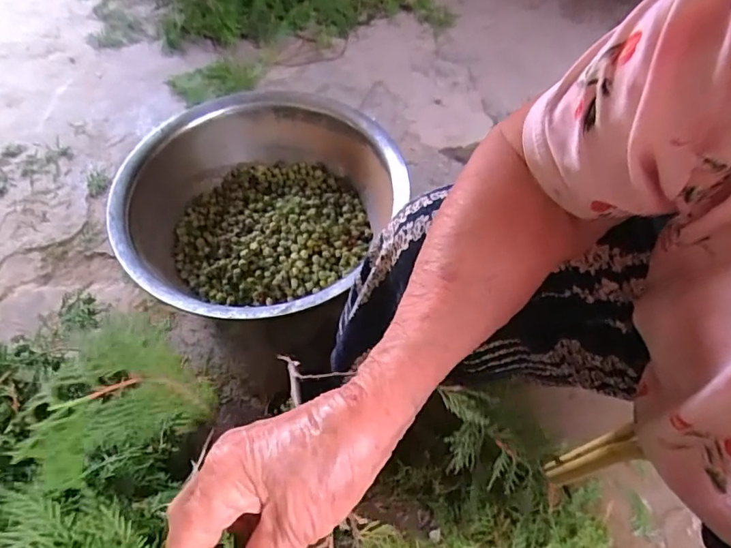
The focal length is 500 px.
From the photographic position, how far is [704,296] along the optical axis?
292mm

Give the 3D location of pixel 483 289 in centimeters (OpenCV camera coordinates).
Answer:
(6.6, 0.9, 28.5)

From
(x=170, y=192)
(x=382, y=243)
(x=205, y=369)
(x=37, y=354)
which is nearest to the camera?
(x=382, y=243)

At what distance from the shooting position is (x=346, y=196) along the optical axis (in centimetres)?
92.4

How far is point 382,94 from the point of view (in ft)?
3.60

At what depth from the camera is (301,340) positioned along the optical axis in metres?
0.84

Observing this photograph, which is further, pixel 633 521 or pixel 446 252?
pixel 633 521

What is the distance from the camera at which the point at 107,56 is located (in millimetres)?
1158

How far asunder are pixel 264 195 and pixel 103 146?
0.39 m

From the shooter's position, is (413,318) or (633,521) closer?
(413,318)

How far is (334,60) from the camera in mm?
1180

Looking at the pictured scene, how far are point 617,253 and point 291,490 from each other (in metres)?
0.28

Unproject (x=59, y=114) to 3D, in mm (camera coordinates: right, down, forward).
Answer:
(-631, -330, 1041)

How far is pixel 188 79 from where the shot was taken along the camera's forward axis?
1.12m

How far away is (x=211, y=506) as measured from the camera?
0.739ft

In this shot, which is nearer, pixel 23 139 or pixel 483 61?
pixel 23 139

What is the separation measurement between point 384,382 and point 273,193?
71.6cm

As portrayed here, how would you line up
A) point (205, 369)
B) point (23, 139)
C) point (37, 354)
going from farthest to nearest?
point (23, 139) > point (205, 369) > point (37, 354)

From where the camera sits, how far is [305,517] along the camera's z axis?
0.23 m

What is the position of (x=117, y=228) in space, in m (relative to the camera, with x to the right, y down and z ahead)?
(-0.355, -0.065, 0.723)

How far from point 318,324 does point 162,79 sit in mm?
693

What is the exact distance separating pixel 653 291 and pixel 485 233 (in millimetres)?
141

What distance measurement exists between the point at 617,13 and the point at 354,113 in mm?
969
